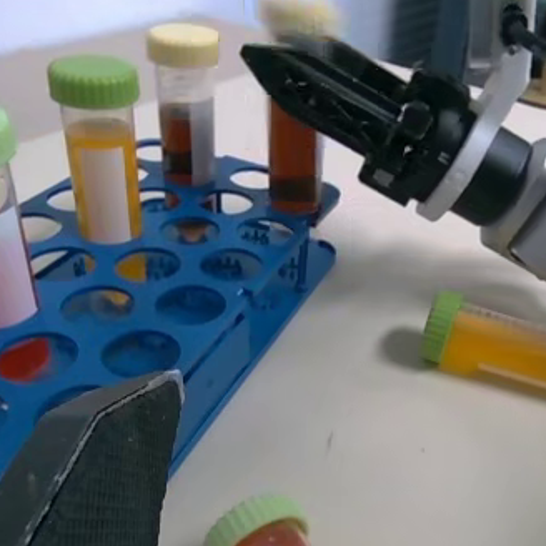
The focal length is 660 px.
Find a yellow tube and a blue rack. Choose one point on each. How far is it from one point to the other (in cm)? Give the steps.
Yellow tube: pixel (475, 342), depth ≈ 30.6 cm
Blue rack: pixel (230, 267), depth ≈ 29.9 cm
Difference across the image ≈ 11.8 cm
Depth difference = 30.6 - 29.9 = 0.7 cm
Straight-line distance = sqrt(difference across the image^2 + depth difference^2) = sqrt(11.8^2 + 0.7^2) = 11.8 cm
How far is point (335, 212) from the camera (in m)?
0.428
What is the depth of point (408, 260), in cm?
38.9
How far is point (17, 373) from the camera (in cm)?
23.4
